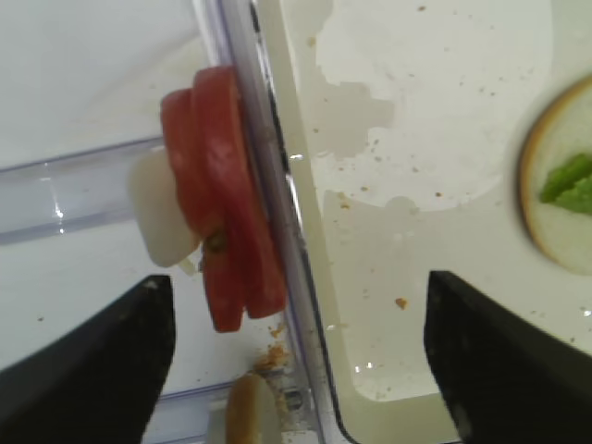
| camera-to-point at x=482, y=382 distance (millimetres) | 89 |
| the point at x=194, y=191 ↔ the point at x=295, y=335 distance (millimetres) | 120 |
| the point at x=120, y=271 observed depth (millimetres) | 219 |
| distance camera to the point at x=295, y=335 (millimetres) | 235 |
| measured depth of the point at x=462, y=27 (millimetres) | 180 |
| the point at x=194, y=191 depth from viewpoint (millimetres) | 145 |
| the point at x=394, y=384 distance from lens (millimetres) | 247 |
